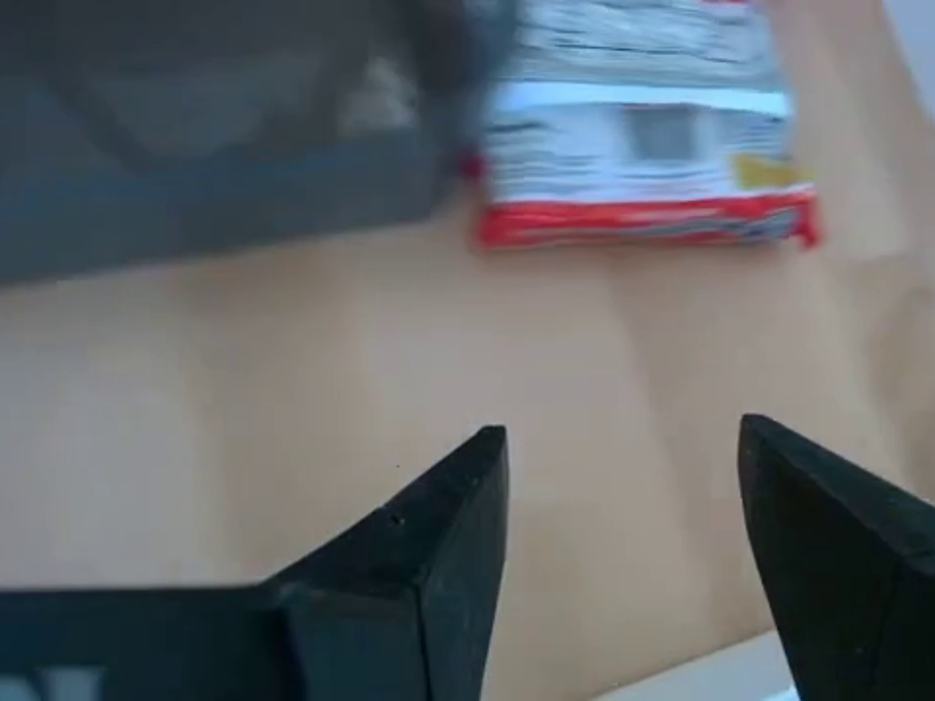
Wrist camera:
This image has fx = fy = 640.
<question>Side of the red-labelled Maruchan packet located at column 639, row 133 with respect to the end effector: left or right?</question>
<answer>It's right for the red-labelled Maruchan packet located at column 639, row 133.</answer>
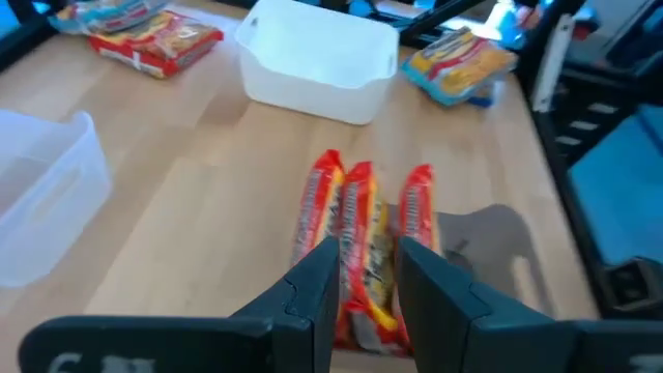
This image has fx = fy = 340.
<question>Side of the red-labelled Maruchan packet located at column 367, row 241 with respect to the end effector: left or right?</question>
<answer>It's right for the red-labelled Maruchan packet located at column 367, row 241.</answer>
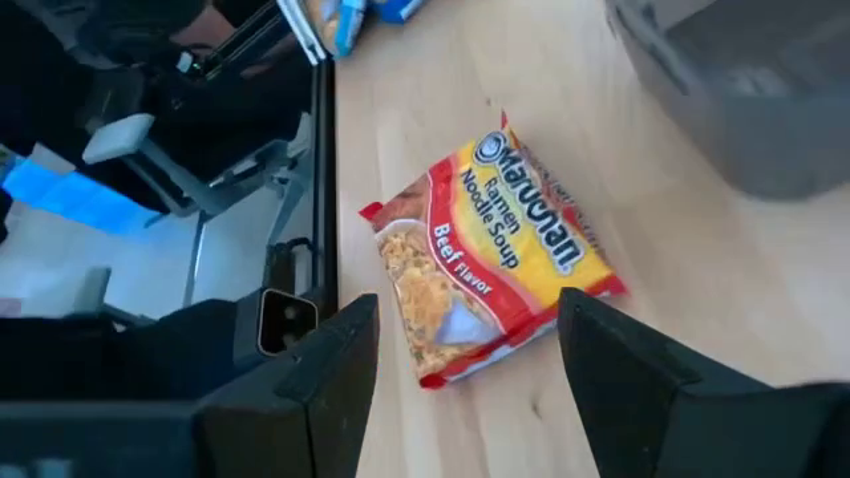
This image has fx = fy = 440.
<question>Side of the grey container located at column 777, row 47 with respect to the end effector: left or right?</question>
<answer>It's right for the grey container located at column 777, row 47.</answer>
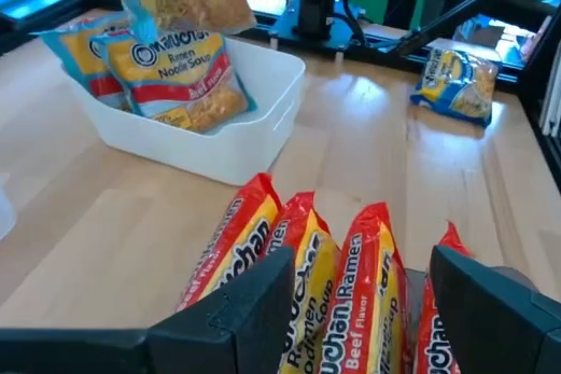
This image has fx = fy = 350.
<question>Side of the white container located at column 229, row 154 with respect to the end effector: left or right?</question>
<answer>It's left for the white container located at column 229, row 154.</answer>
